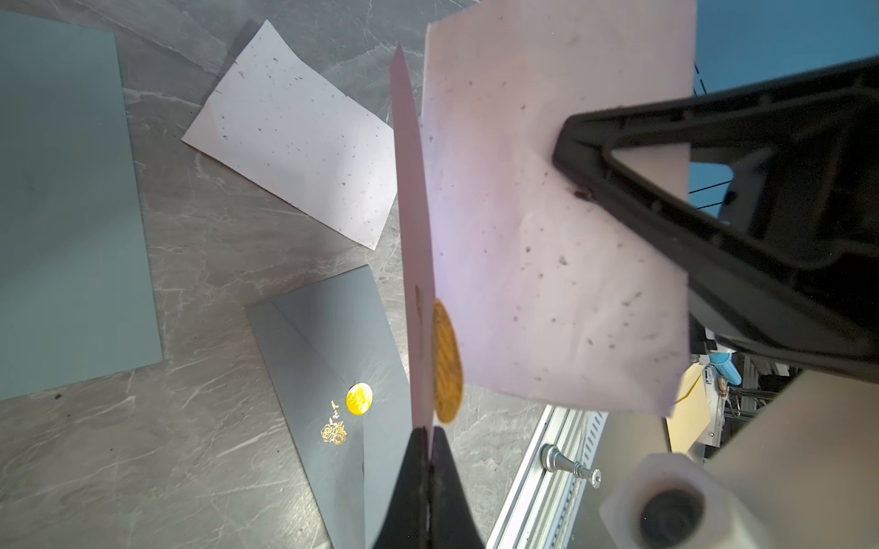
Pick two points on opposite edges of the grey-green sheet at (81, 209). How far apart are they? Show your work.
Real span ~ 22.1 cm
Edges: (81, 28), (81, 381)
Span in the image = 381 - 28 = 353 px
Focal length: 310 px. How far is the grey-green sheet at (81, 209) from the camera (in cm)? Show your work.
Depth = focal length * real span / span in the image = 310 * 22.1 / 353 = 19.4 cm
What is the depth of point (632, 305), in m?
0.09
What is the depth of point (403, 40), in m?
0.36
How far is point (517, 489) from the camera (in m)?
0.37
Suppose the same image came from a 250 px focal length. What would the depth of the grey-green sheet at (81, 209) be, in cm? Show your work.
Depth = focal length * real span / span in the image = 250 * 22.1 / 353 = 15.7 cm
